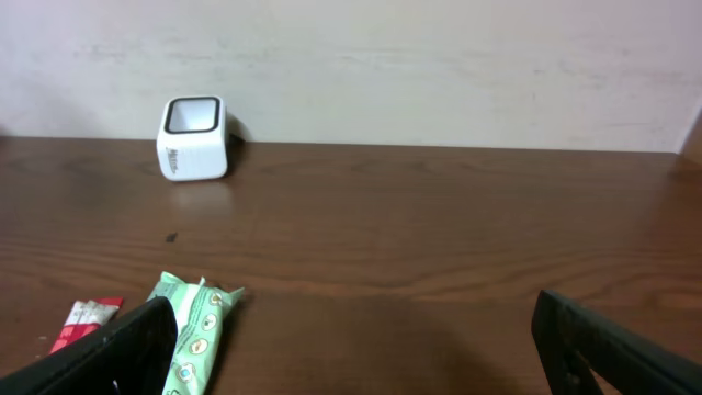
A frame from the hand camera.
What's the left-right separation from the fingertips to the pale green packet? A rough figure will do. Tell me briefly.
11 centimeters left, roughly.
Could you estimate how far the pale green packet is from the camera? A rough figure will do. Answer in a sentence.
The camera is 26 centimeters from the pale green packet.
